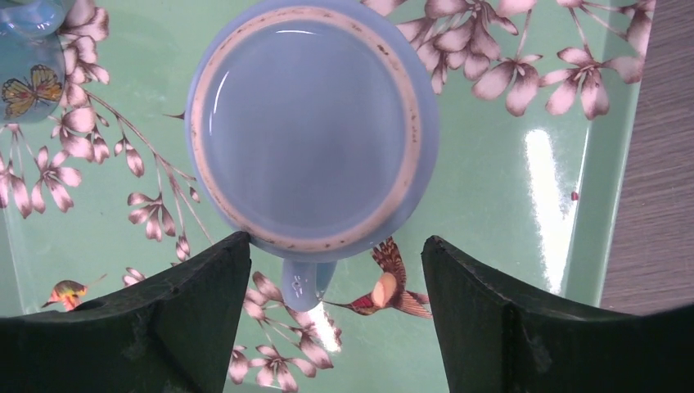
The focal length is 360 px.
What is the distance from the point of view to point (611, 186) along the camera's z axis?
0.18 m

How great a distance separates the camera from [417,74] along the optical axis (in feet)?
0.41

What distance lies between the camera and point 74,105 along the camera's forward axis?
0.26 meters

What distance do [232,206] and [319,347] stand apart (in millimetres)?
147

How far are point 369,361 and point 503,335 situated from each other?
186 millimetres

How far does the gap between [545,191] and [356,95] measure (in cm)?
13.2

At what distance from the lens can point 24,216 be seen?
28.8cm

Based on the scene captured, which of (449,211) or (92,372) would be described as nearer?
(92,372)

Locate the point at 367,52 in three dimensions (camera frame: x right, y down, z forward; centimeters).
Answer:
(0.9, -5.2, 12.4)

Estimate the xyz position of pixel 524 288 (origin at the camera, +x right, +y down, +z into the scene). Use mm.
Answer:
(46, 22, 90)

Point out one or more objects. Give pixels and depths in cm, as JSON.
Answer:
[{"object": "green flowered tray", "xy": [507, 163], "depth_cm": 19.7}, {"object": "handle", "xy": [304, 283], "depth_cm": 15.9}]

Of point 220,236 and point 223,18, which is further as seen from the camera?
point 220,236

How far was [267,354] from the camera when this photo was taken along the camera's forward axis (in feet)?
0.85

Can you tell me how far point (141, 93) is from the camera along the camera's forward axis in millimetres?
240

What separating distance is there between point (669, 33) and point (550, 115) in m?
0.06

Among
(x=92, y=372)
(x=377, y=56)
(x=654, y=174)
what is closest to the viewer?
(x=92, y=372)

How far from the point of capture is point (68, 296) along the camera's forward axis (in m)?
0.29

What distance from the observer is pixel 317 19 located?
0.12 meters
